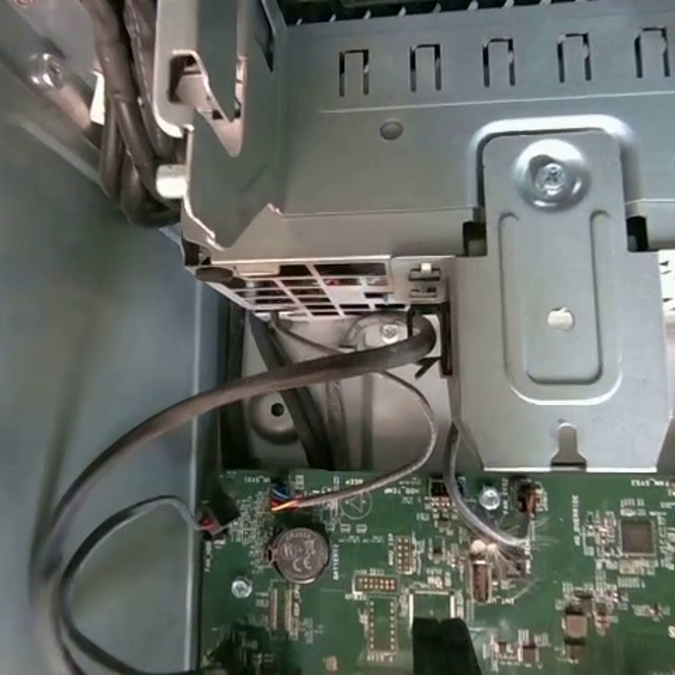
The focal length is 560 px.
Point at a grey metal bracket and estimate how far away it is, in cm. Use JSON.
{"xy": [558, 317], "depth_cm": 13.4}
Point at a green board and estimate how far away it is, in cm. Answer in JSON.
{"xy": [602, 596], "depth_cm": 20.2}
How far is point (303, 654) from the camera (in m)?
0.210
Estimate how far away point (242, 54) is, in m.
0.112
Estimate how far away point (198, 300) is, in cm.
22.6
